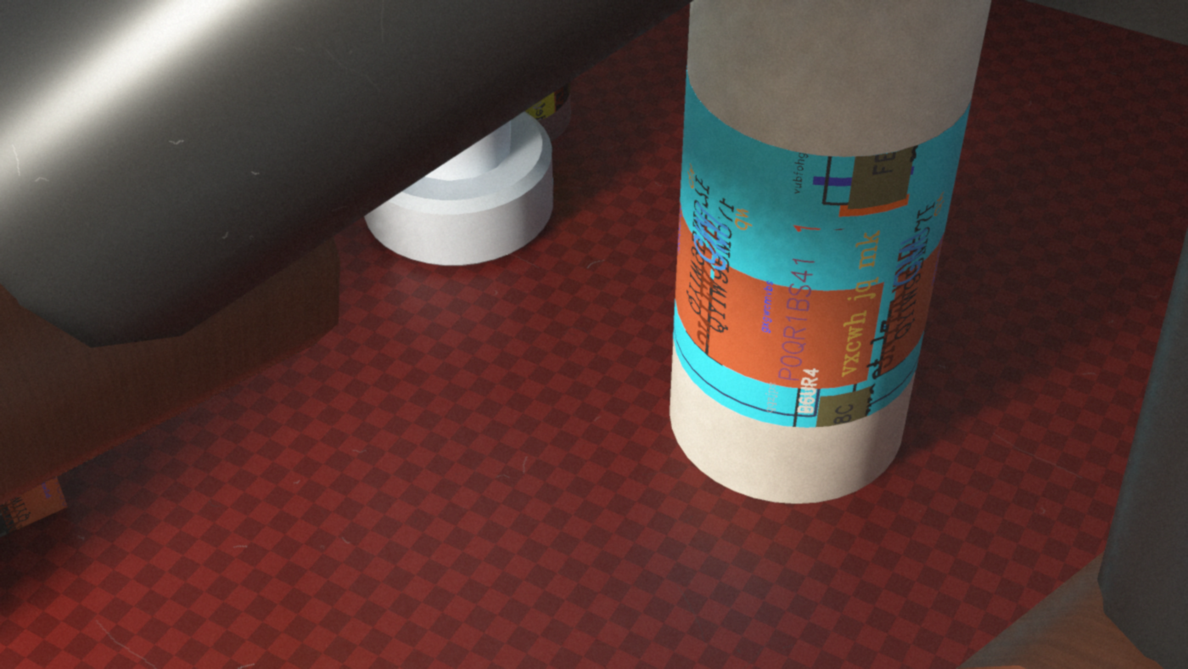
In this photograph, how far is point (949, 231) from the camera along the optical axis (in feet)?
2.18

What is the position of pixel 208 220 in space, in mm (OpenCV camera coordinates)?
(-58, -17, 235)

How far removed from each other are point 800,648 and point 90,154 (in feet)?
1.12

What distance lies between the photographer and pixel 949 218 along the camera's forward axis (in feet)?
2.20

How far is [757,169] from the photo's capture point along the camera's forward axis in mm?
461

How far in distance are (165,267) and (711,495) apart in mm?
341

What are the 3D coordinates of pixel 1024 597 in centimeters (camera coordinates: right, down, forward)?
(14.6, 8.9, 52.7)

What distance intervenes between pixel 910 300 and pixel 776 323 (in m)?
0.04

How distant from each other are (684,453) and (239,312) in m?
0.32

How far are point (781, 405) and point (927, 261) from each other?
0.07 metres

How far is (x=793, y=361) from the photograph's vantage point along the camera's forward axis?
0.51 meters

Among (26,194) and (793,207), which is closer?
(26,194)

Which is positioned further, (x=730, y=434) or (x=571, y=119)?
(x=571, y=119)

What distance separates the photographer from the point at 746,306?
0.50 m

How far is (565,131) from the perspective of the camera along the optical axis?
71.7 centimetres

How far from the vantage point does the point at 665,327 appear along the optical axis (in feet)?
2.04

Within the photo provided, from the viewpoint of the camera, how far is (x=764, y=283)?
1.603ft

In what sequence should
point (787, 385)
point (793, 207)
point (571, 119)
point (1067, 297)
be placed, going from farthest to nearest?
point (571, 119)
point (1067, 297)
point (787, 385)
point (793, 207)

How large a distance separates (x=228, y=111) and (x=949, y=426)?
414 millimetres

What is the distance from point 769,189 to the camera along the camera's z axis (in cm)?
46.4

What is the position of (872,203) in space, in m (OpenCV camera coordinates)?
(0.083, -0.039, 0.462)

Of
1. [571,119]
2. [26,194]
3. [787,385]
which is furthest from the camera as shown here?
[571,119]
